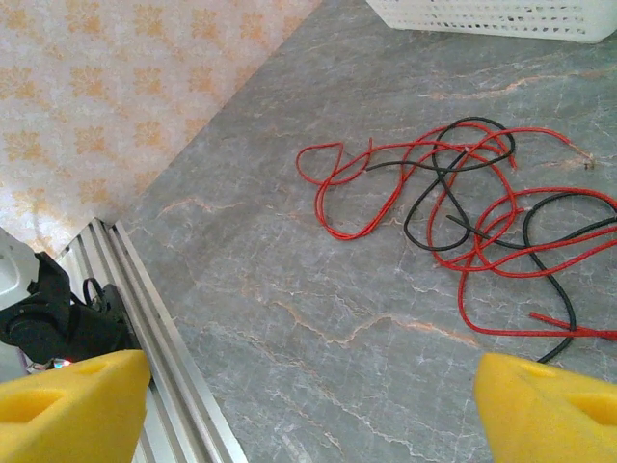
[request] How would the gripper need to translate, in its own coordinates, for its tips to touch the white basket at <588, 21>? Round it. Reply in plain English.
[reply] It needs 24 cm right, 9 cm up and 30 cm forward.
